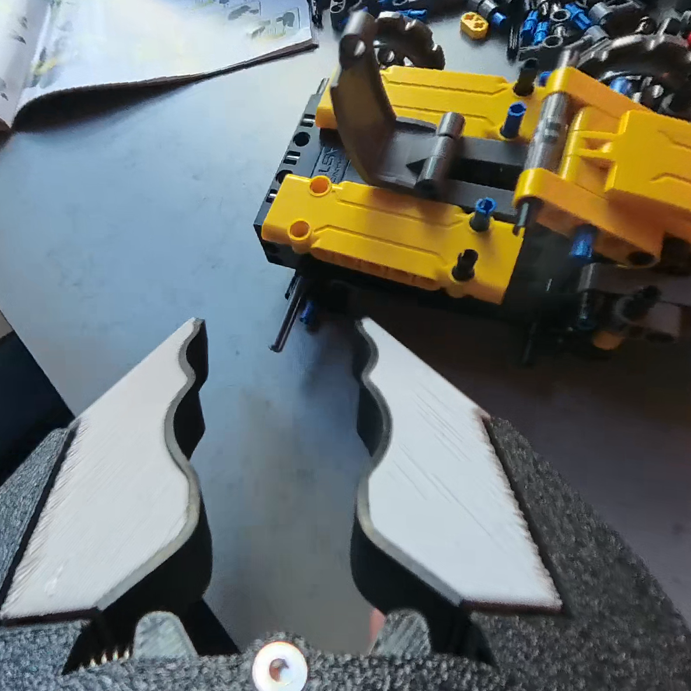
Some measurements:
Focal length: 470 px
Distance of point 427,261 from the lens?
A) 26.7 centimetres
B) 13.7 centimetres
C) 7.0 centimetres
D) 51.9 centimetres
B)

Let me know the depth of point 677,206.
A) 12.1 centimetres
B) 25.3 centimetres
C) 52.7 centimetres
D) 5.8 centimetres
A)

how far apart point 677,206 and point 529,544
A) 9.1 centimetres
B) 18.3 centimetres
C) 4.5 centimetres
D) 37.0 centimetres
A)

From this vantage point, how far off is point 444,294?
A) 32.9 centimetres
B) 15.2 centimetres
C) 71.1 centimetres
B)

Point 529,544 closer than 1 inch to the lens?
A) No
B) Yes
A)

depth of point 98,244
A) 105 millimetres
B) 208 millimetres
B)

